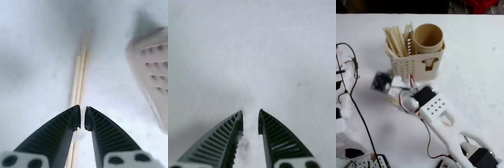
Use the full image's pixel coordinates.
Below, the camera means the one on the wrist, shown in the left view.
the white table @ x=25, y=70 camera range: 7.2 inches
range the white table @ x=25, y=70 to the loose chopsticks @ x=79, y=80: 2.5 inches
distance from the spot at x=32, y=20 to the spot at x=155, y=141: 8.6 inches
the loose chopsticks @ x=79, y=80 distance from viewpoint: 7.6 inches
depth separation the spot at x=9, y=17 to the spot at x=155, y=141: 1.5 inches
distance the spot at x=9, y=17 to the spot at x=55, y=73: 3.1 inches
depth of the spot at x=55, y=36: 7.3 inches
